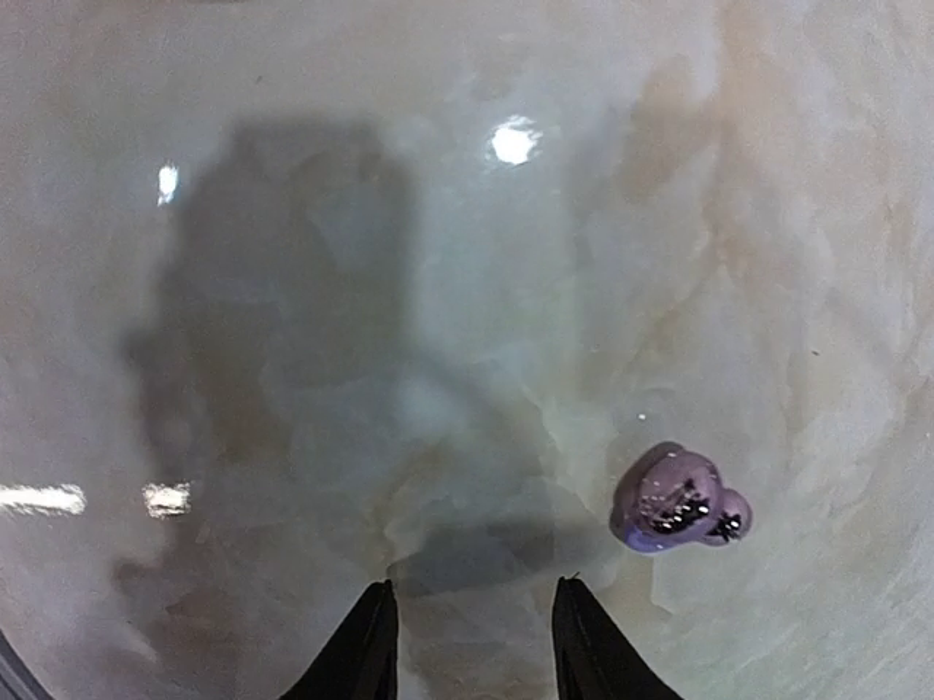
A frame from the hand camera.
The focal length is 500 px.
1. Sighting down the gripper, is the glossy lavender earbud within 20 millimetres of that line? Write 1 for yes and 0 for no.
0
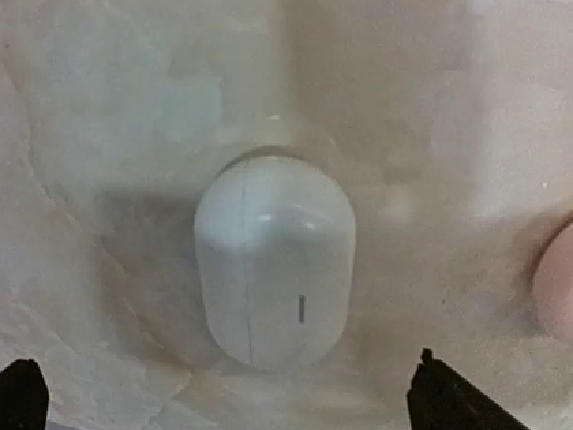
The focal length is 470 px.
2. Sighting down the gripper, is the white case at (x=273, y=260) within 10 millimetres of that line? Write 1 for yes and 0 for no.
0
